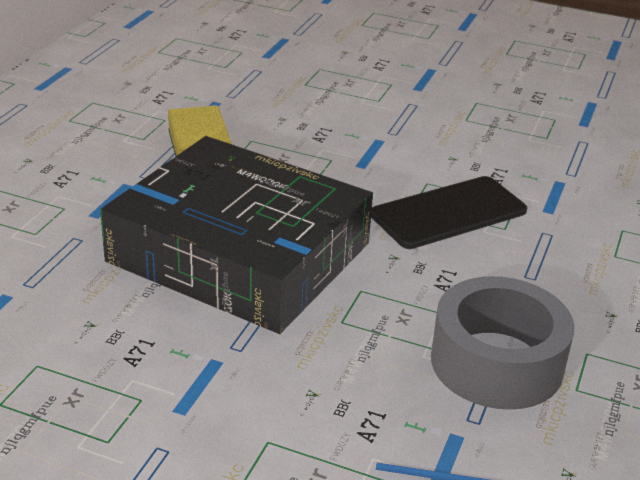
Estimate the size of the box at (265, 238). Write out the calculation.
Physical size ≈ 20.3 cm
Edge pixels: (135, 184), (342, 270)
Apparent size = √((342 - 135)² + (270 - 184)²) = 224 px
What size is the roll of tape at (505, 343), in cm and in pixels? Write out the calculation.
Physical size ≈ 10.4 cm
Edge pixels: (434, 331), (568, 354)
Apparent size = √((568 - 434)² + (354 - 331)²) = 136 px
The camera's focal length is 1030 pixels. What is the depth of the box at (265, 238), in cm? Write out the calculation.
Depth = focal length · physical size / apparent size = 1030 · 20.3 / 224 = 93.3 cm
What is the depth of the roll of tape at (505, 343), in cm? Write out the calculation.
Depth = focal length · physical size / apparent size = 1030 · 10.4 / 136 = 78.8 cm
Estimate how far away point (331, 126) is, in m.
1.162
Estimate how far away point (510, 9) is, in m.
1.468
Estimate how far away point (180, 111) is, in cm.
111.6
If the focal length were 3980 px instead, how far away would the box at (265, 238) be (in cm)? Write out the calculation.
Depth = focal length · physical size / apparent size = 3980 · 20.3 / 224 = 360.7 cm
